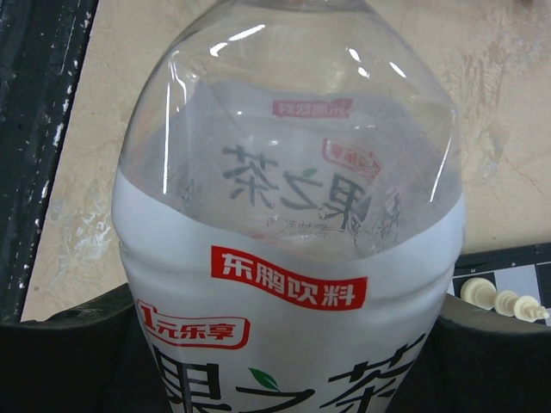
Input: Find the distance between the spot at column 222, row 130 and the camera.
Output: 261mm
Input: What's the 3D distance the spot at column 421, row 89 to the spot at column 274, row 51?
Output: 127mm
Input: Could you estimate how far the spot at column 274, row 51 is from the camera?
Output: 264mm
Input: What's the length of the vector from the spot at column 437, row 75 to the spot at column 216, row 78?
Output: 187mm
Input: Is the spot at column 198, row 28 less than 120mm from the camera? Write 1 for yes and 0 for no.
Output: 0
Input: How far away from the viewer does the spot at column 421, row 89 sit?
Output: 284mm
